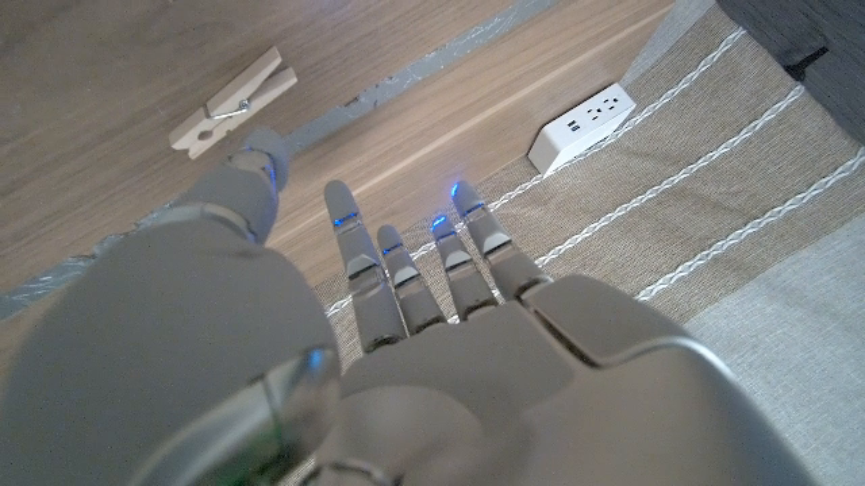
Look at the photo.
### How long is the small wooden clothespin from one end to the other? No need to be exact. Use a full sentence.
From one end to the other, the small wooden clothespin is roughly 63 mm.

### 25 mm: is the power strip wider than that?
yep

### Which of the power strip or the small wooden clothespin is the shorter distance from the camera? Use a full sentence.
Comparing the power strip with the small wooden clothespin, the nearer to the camera is the small wooden clothespin.

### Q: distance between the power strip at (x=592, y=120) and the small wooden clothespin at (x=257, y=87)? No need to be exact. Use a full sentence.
Between the power strip at (x=592, y=120) and the small wooden clothespin at (x=257, y=87), the distance is 462 mm.

